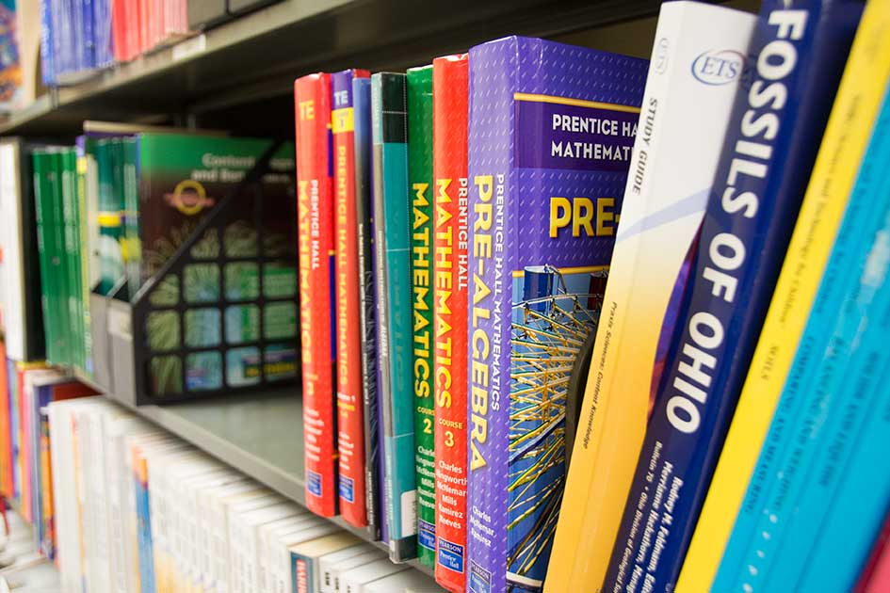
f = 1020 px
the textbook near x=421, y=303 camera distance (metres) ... 0.571
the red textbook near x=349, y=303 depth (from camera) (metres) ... 0.609
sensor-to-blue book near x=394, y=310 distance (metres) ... 0.575
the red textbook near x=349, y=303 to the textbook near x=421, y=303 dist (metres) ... 0.058
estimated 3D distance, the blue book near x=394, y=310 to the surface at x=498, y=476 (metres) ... 0.122
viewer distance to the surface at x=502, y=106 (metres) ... 0.480
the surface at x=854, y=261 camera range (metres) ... 0.396
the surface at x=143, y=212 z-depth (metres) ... 0.905
